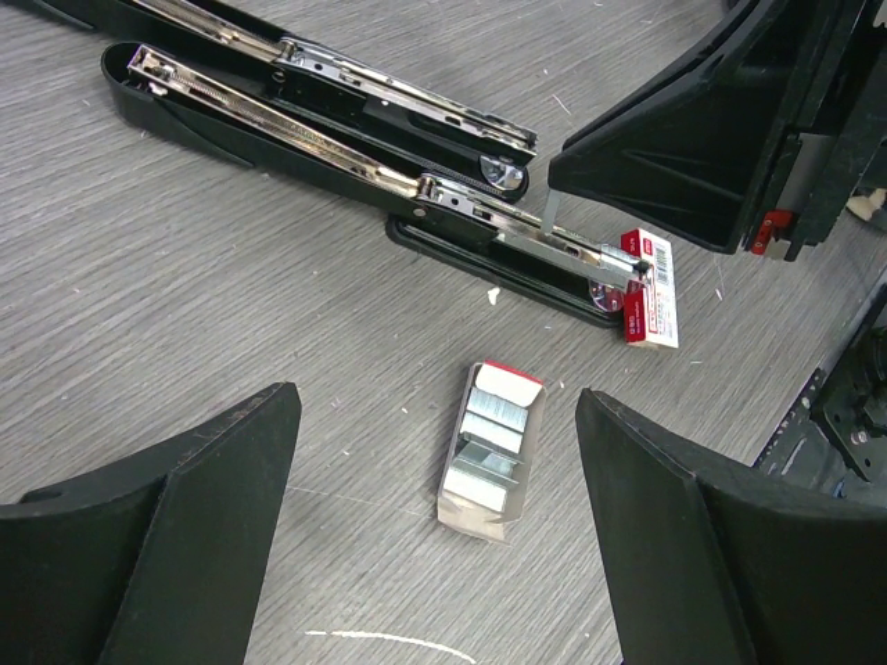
Laterally, the small red-and-white box at (652, 301) lies away from the gripper tips by 12.3 cm right.
Counting only the direction the gripper points, the small red-and-white box at (652, 301) is ahead of the jaw tips by 13.4 cm.
